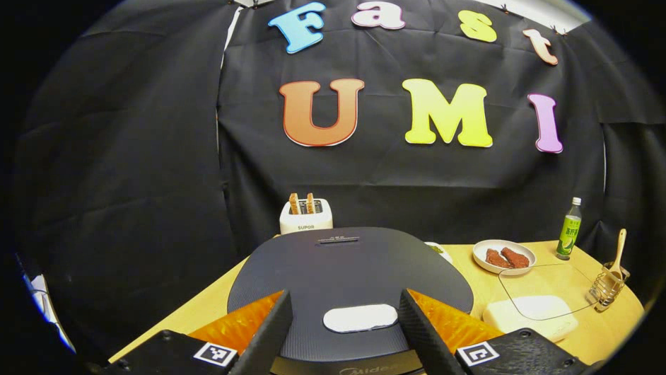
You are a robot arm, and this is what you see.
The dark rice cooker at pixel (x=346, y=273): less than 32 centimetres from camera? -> yep
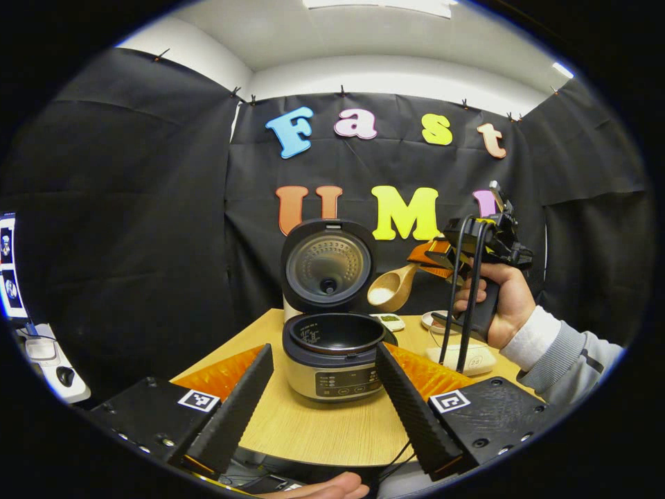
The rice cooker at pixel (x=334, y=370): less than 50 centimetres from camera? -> yep
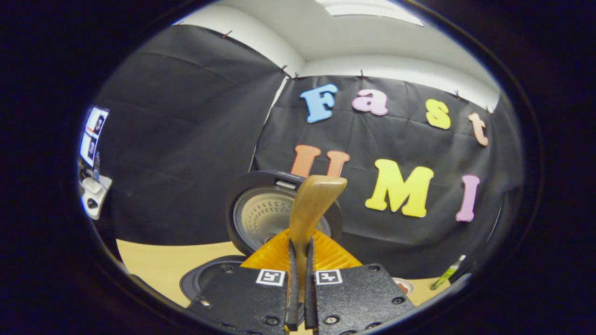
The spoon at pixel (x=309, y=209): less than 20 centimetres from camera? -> yep
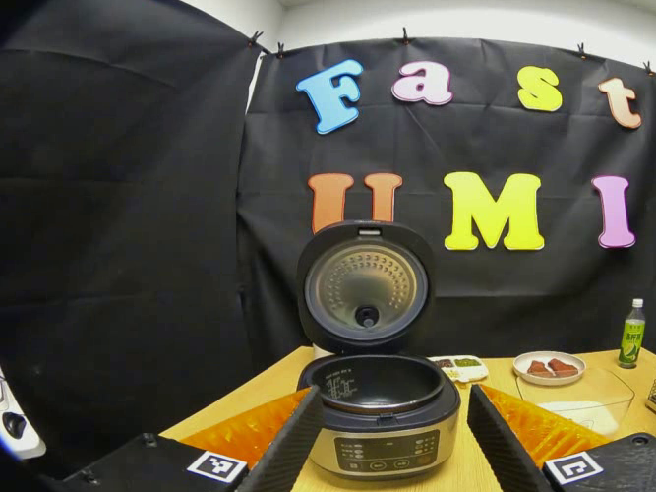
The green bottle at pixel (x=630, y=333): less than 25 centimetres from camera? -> nope
